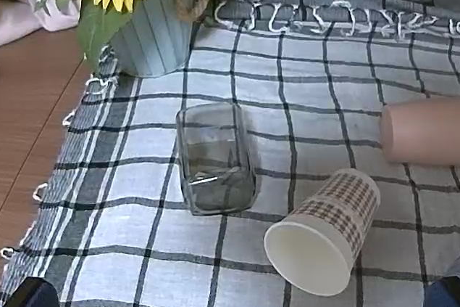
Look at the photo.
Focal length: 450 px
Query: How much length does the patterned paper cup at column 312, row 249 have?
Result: roughly 10.2cm
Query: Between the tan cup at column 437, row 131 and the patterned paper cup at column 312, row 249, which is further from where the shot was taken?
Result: the tan cup
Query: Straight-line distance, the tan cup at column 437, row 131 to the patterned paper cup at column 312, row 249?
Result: roughly 18.2cm
